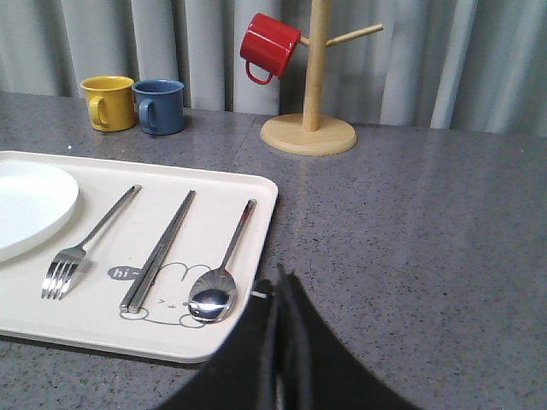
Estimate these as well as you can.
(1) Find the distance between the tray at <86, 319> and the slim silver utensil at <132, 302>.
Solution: 3.4cm.
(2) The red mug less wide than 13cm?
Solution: Yes.
